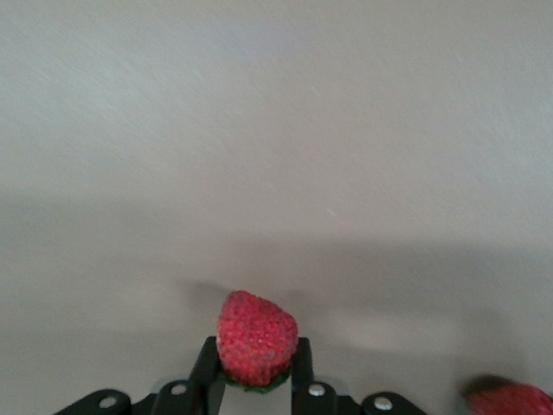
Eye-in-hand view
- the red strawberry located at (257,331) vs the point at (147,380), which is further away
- The point at (147,380).
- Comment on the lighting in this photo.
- The lighting is dim and soft, with blurry shadows and faint bright patches on the pale surface.
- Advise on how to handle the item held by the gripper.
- Hold the strawberry with a light, steady grip, since it is soft and bruises easily.
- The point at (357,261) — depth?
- 17 cm.
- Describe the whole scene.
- A black gripper holds a red strawberry between its two fingers, with the green leaves pointing down toward the bottom of the photo. Another red, strawberry-like object is partly visible in the bottom right corner. The background is a plain, pale grey surface with soft shadows and reflections.
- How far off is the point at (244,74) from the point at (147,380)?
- 14 cm.
